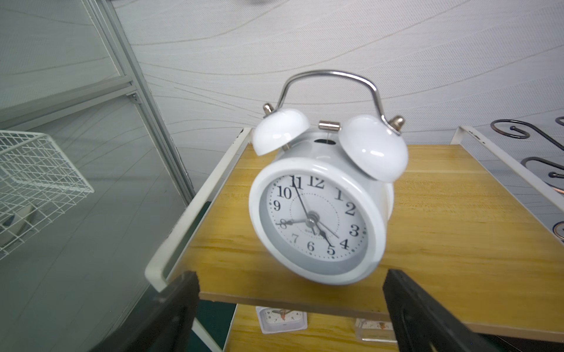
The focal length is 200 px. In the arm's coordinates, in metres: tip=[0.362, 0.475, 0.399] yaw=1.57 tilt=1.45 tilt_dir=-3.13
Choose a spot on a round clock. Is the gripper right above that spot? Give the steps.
Round clock: at (322, 194)
Where the gripper would land: (295, 323)
Gap right in the picture ≈ 0.019 m
Gap up in the picture ≈ 0.025 m
Picture right, in the arm's axes = (cos(yaw), sin(yaw)) = (cos(1.57), sin(1.57)) = (0.001, 1.000)
Picture up, in the arm's axes = (-sin(yaw), cos(yaw)) = (-1.000, 0.001)
Move = gap right × picture right + gap up × picture up = 0.019 × (0.001, 1.000) + 0.025 × (-1.000, 0.001) = (-0.025, 0.019) m
New position = tip + move = (0.362, 0.475) + (-0.025, 0.019) = (0.337, 0.494) m
Distance to move = √((-0.025)² + 0.019²) = 0.031 m
Lined up (within 0.02 m)? 0.031 ≥ 0.02, so no
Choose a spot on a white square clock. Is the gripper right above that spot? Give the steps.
White square clock: at (279, 320)
Where the gripper would land: (295, 323)
Gap right in the picture ≈ -0.028 m
Gap up in the picture ≈ 0.056 m
Picture right, in the arm's axes = (cos(yaw), sin(yaw)) = (cos(1.57), sin(1.57)) = (0.001, 1.000)
Picture up, in the arm's axes = (-sin(yaw), cos(yaw)) = (-1.000, 0.001)
Move = gap right × picture right + gap up × picture up = -0.028 × (0.001, 1.000) + 0.056 × (-1.000, 0.001) = (-0.056, -0.028) m
New position = tip + move = (0.362, 0.475) + (-0.056, -0.028) = (0.306, 0.447) m
Distance to move = √((-0.056)² + (-0.028)²) = 0.063 m
Lined up (within 0.02 m)? 0.063 ≥ 0.02, so no
